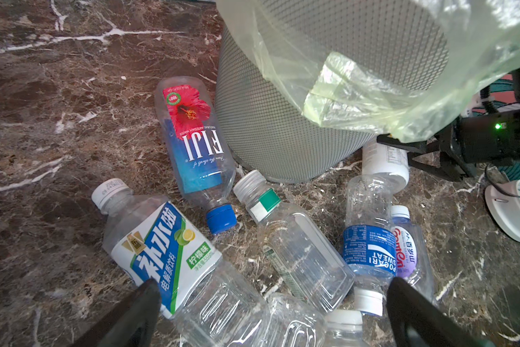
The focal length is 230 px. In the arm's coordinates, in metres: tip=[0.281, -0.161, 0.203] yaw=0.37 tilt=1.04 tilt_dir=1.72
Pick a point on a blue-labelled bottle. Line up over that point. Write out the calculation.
Blue-labelled bottle: pixel (368, 248)
Spot straight below the gripper: (217, 300)
Offset right in the image ≈ 0.175 m
Offset up in the image ≈ 0.049 m
Image right, in the arm's axes = (cos(yaw), sin(yaw)) = (cos(0.37), sin(0.37)) = (0.932, 0.362)
Image up, in the arm's axes = (-sin(yaw), cos(yaw)) = (-0.362, 0.932)
Move = offset right × image right + offset up × image up = 0.175 × (0.932, 0.362) + 0.049 × (-0.362, 0.932) = (0.145, 0.109) m
Goal = tip + move = (0.281, -0.161) + (0.145, 0.109) = (0.426, -0.052) m
Distance to move = √(0.145² + 0.109²) = 0.181 m
Lined up already (within 0.02 m)? 0.181 ≥ 0.02, so no
